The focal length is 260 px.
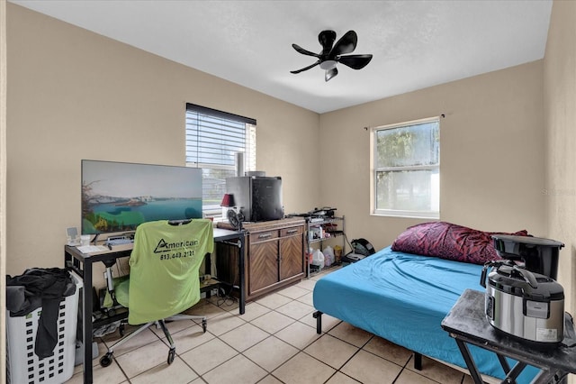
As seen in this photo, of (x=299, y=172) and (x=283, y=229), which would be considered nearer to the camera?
(x=283, y=229)

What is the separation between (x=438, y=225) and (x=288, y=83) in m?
2.61

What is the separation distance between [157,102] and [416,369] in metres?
3.30

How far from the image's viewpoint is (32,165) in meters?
2.07

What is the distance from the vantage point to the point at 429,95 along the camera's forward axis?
12.1 ft

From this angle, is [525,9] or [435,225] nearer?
[525,9]

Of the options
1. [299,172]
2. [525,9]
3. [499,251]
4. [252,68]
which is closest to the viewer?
[499,251]

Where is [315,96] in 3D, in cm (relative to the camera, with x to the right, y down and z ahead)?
(42, -146, 402)

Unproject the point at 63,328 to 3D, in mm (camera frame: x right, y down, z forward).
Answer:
(-1518, 922, 1783)

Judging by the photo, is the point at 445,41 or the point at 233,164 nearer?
the point at 445,41

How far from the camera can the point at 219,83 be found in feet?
10.9

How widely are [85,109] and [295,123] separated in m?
2.89

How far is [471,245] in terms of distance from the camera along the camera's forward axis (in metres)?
2.72

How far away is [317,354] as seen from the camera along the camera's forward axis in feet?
6.74

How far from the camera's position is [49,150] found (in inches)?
84.5

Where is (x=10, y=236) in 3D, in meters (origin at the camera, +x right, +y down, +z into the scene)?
(-2.09, 0.33, 1.98)

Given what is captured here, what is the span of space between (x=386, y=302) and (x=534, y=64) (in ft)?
10.4

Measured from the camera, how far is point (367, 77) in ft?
10.9

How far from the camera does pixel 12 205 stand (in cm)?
197

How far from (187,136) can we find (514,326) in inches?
123

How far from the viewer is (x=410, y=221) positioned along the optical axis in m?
3.86

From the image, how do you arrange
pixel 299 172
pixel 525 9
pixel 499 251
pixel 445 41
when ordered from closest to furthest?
pixel 499 251 → pixel 525 9 → pixel 445 41 → pixel 299 172

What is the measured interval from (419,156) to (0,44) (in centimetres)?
424
